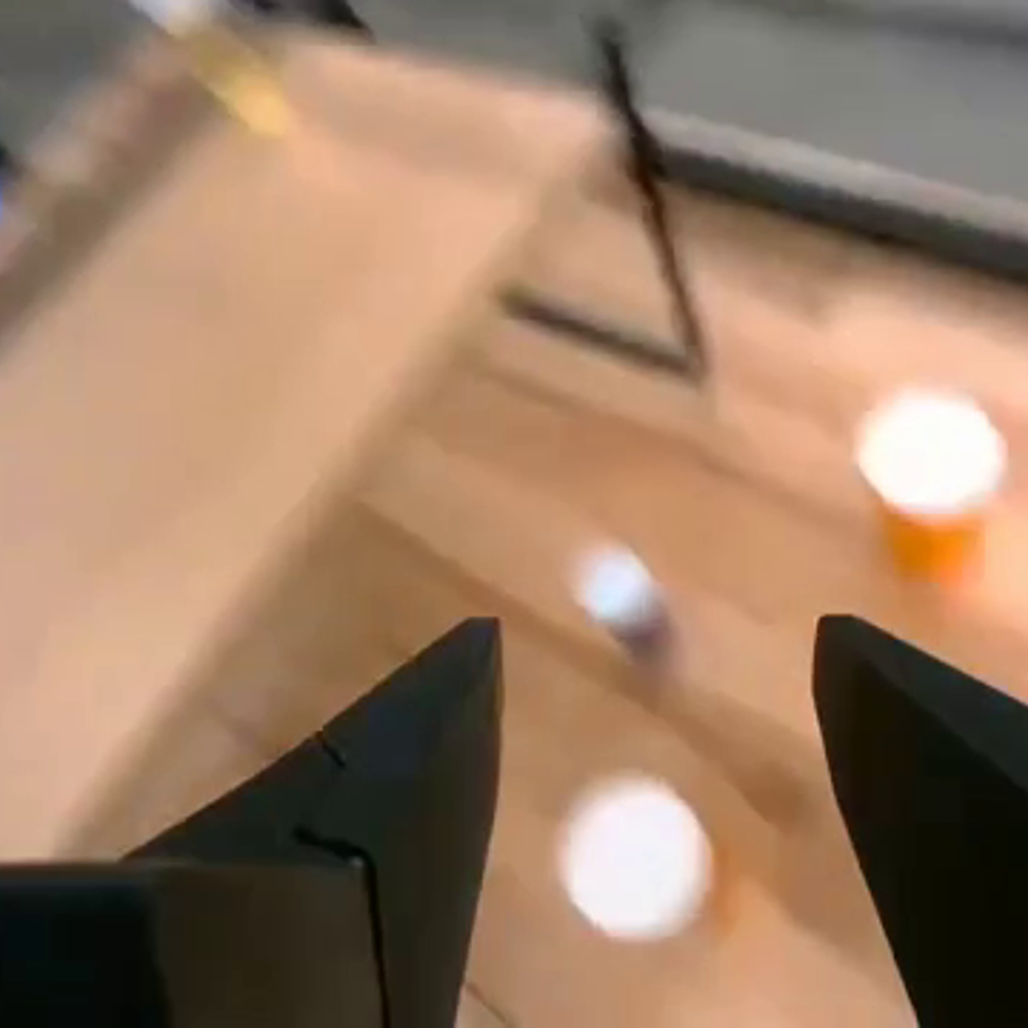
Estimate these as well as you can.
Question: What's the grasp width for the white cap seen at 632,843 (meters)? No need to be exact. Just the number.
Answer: 0.04

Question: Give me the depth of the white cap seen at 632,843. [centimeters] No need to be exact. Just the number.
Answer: 27

